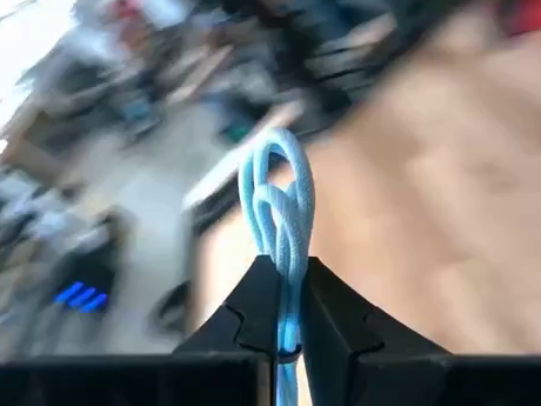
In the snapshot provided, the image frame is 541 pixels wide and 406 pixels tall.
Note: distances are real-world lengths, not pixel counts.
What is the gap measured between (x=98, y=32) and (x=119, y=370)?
4626mm

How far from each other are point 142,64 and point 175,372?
4.57 metres

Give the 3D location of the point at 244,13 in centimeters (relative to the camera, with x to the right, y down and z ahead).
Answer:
(-3.6, -25.6, 51.4)

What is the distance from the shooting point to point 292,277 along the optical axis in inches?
3.61

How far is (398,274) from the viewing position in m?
0.38

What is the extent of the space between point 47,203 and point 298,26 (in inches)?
158.84

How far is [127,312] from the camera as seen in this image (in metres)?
3.03

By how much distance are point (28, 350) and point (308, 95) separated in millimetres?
3467

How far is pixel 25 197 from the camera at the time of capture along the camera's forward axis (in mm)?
3751

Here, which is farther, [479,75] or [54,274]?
[54,274]

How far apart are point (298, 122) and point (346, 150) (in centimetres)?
13.7

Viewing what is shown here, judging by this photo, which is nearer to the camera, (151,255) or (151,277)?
(151,277)

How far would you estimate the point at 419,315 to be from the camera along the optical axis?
343mm

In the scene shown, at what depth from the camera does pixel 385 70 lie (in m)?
0.58

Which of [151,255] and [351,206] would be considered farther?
[151,255]

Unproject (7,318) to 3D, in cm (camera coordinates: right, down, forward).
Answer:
(-225.6, 99.0, 315.5)

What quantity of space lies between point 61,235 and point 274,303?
4315 mm

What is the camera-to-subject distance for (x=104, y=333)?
10.332 feet

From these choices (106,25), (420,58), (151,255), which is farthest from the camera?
(106,25)

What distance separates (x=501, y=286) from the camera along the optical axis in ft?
1.01

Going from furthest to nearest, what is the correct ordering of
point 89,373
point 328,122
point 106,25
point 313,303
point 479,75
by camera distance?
point 106,25 → point 328,122 → point 479,75 → point 313,303 → point 89,373

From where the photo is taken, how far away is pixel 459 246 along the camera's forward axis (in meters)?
0.35

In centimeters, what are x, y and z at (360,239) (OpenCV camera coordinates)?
(10.4, 4.2, 44.3)
